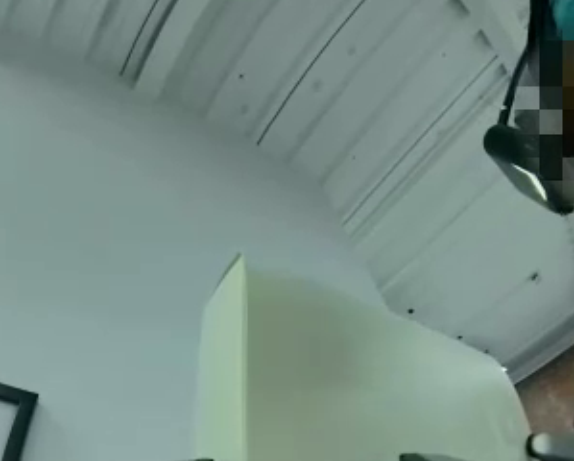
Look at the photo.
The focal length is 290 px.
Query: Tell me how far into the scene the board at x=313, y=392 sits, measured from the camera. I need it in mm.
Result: 101 mm.
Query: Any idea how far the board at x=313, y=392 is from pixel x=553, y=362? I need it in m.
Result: 5.888 m.
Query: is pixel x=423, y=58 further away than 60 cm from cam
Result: Yes.
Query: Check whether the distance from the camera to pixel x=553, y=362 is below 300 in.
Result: Yes.
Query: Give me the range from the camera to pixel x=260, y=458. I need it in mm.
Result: 79 mm.
